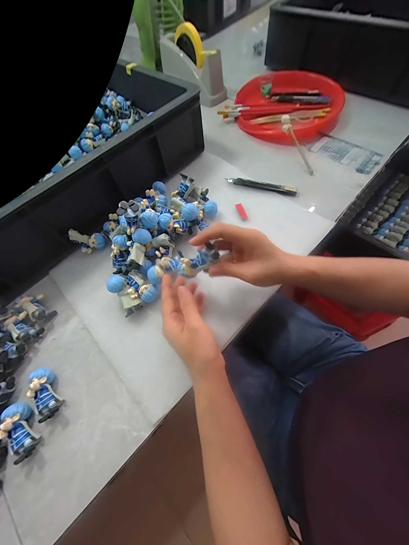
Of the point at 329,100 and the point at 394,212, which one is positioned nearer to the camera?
the point at 329,100

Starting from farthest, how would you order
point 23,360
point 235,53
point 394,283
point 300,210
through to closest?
1. point 235,53
2. point 300,210
3. point 23,360
4. point 394,283

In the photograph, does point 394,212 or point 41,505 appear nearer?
point 41,505

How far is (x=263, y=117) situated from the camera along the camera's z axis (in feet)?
1.74

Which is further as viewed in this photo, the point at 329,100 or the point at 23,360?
the point at 329,100

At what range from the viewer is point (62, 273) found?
1.193ft

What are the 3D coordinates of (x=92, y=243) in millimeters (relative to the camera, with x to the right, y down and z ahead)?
(-196, -51, 364)

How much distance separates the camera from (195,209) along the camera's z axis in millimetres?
346

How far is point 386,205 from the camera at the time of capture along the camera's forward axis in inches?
25.15

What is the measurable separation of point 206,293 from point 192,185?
8.09 inches

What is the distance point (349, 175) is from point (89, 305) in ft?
1.77

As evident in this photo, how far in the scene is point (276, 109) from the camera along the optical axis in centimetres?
53.0

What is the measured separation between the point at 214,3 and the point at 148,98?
0.69 metres

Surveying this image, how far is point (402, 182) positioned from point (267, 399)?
2.600ft

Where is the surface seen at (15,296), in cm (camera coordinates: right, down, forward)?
(-30.8, 3.9, 33.9)

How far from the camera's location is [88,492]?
0.24 meters

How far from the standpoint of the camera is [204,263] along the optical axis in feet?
0.85

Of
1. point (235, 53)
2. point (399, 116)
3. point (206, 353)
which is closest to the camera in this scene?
point (206, 353)

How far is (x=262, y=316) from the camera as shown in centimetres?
48.6

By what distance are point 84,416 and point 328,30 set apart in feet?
3.19

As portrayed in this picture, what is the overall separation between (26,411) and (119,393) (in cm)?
11.8

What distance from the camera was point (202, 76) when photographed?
54.3 centimetres

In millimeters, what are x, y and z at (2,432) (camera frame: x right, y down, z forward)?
(-233, 184, 240)
